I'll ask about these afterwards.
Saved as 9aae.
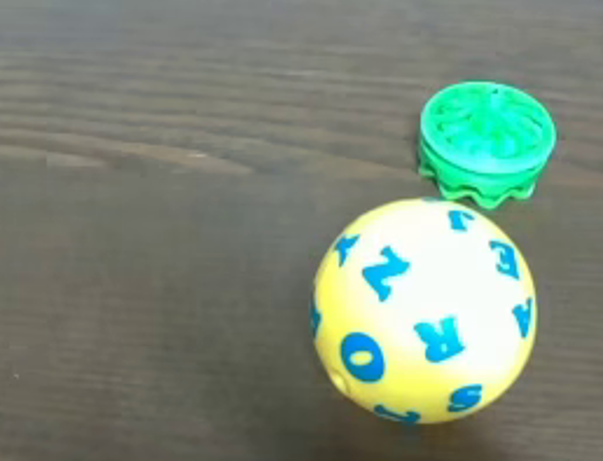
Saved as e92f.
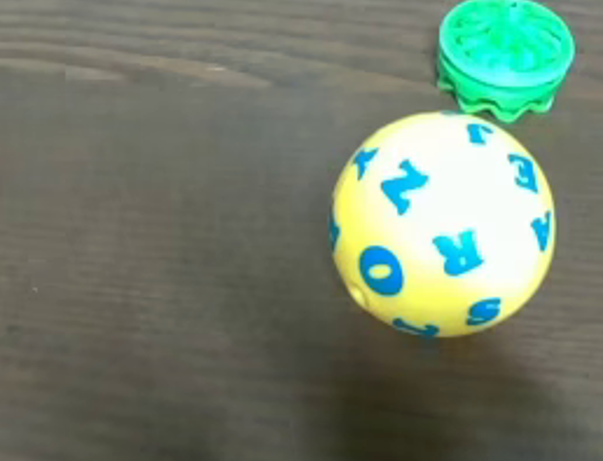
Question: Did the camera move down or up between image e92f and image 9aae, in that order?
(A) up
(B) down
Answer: (A)

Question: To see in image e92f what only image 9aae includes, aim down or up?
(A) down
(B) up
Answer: (B)

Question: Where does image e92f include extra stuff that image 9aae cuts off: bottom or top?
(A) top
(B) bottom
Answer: (B)

